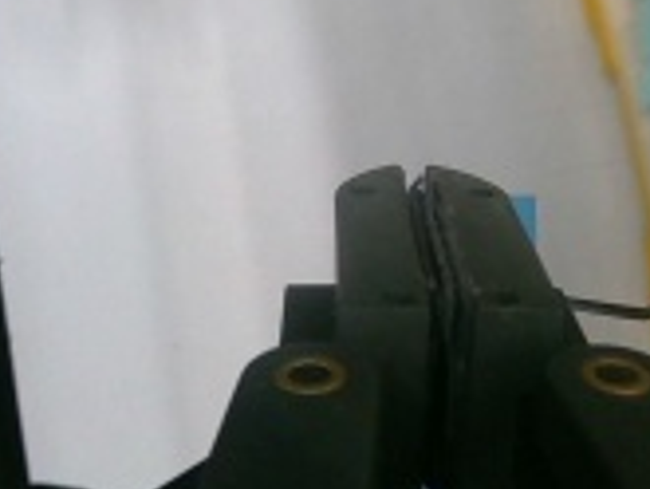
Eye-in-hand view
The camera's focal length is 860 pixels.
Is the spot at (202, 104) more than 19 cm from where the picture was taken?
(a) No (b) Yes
b
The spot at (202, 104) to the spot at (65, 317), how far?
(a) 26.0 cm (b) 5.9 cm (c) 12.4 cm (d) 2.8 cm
c
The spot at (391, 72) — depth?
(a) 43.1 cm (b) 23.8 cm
a
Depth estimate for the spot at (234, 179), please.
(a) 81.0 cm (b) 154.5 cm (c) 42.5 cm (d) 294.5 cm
c
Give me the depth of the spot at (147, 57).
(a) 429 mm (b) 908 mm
a
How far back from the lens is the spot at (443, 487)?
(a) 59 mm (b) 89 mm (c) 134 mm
b
